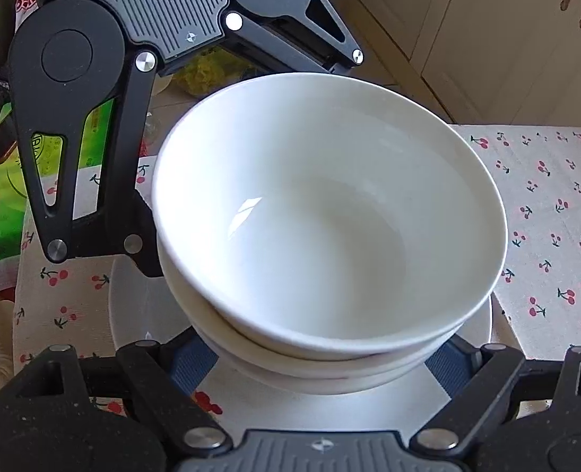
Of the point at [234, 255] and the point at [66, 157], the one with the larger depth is the point at [234, 255].
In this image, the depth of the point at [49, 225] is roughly 109 mm.
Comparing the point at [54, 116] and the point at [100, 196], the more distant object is the point at [100, 196].
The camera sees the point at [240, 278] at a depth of 130 mm.
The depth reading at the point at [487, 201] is 112 mm.
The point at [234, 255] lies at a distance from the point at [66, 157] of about 66 mm.
